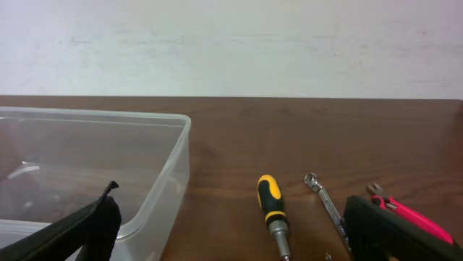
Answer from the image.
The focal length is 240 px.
Operator: How much do the fingers need to go left or right to get in line with the screwdriver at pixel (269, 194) in cm? Just the number. Use signs: + is right.
Robot: 4.8
Operator: Lateral offset, tool tip to the metal wrench in cm? Just the number. Use signs: + is right.
Robot: 11.7
Operator: left or right for the container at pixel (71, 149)
Robot: left
